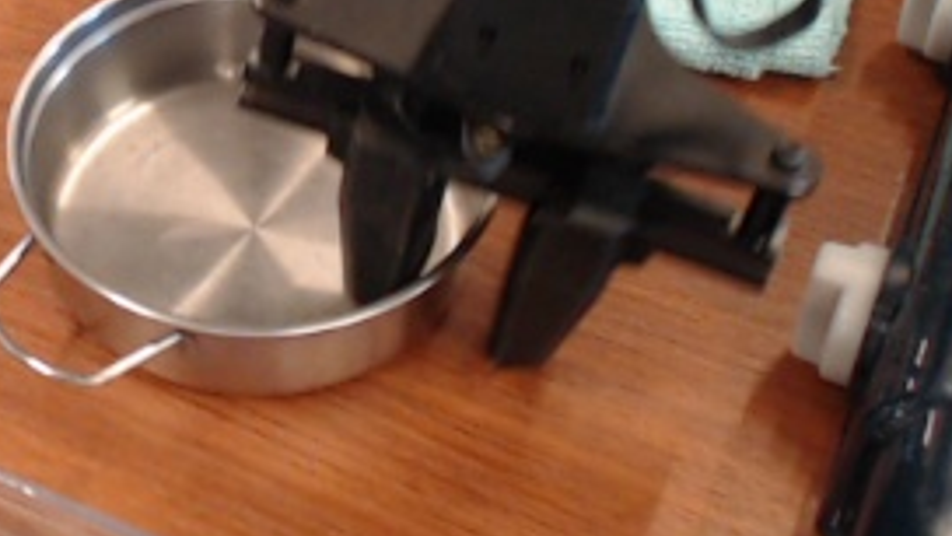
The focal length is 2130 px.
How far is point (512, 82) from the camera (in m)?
0.363
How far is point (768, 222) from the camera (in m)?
0.380
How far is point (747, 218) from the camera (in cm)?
37.4
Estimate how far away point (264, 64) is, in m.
0.393
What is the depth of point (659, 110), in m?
0.371
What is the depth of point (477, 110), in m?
0.367
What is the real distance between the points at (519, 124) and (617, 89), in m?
0.021
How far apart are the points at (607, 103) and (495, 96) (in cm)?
2.1
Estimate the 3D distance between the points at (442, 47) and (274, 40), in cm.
3.6
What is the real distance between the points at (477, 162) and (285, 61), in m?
0.040
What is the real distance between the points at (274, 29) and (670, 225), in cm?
7.9
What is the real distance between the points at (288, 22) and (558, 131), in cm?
5.1
